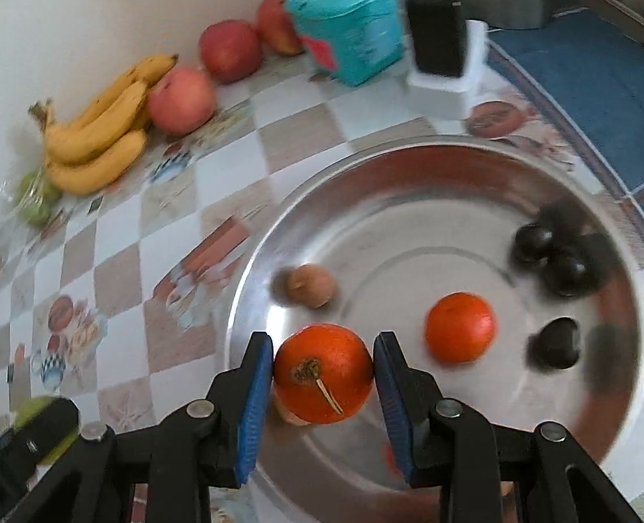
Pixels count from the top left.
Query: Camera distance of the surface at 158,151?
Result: 35.0 cm
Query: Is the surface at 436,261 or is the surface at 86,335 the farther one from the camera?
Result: the surface at 86,335
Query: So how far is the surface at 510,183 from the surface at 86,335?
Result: 36.4 cm
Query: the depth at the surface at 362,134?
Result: 26.6 cm
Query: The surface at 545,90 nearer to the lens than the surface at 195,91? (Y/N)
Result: Y
